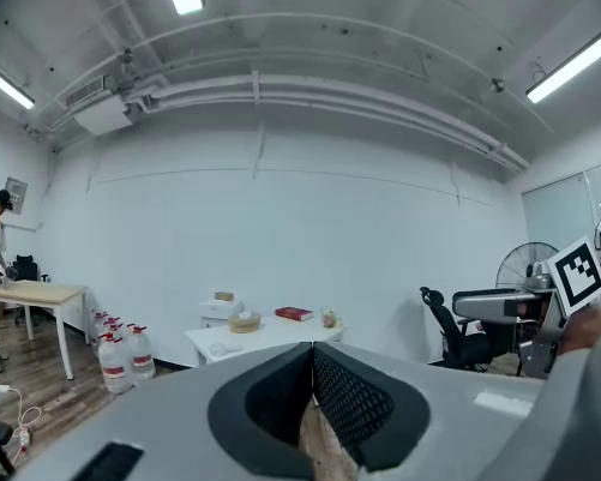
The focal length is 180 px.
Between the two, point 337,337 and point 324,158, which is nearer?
point 337,337

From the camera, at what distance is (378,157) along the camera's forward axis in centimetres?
195.3

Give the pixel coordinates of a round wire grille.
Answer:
(527,264)

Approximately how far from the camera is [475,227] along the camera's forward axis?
1887mm

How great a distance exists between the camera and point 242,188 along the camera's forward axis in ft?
5.90

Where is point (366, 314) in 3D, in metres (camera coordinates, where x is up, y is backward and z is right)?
(-0.745, -1.652, 0.655)

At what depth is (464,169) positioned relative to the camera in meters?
2.03

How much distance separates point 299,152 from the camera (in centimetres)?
191.2

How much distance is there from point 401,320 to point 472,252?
1.42 m

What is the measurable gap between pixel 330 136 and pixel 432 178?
1.41 meters

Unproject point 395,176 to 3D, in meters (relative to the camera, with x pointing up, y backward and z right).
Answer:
(0.763, -1.917, 1.099)

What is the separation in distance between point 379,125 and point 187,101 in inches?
88.98

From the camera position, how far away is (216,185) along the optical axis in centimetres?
179.2

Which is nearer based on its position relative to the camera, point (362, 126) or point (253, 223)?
point (253, 223)

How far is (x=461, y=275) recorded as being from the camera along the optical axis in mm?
1768

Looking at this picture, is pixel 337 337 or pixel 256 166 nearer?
pixel 337 337

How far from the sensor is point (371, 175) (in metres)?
1.90

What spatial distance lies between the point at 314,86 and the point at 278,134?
0.67 metres
